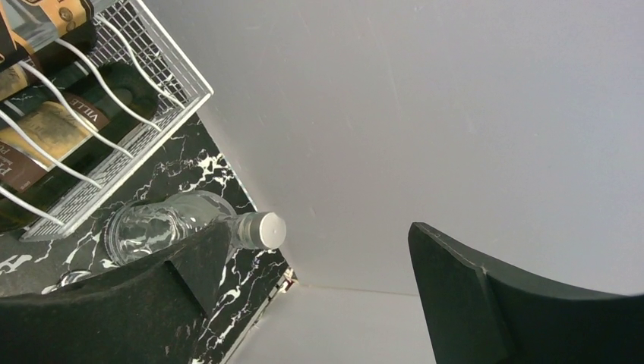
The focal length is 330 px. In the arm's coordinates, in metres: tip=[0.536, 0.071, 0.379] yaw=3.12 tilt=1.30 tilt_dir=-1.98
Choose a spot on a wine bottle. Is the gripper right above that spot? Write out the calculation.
Wine bottle: at (55, 57)
Spot straight below the gripper: (53, 248)
Gap right in the image ≈ -0.043 m
Gap up in the image ≈ 0.183 m
Image right, in the arm's axes = (cos(yaw), sin(yaw)) = (cos(3.12), sin(3.12)) = (-1.000, 0.022)
Image up, in the arm's axes = (-sin(yaw), cos(yaw)) = (-0.022, -1.000)
Move = gap right * image right + gap up * image up = -0.043 * (-1.000, 0.022) + 0.183 * (-0.022, -1.000) = (0.039, -0.184) m
New position = tip + move = (0.536, 0.071) + (0.039, -0.184) = (0.575, -0.113) m
Distance to move = sqrt(0.039^2 + (-0.184)^2) = 0.188 m
Lined up (within 0.02 m)? 0.188 >= 0.02, so no
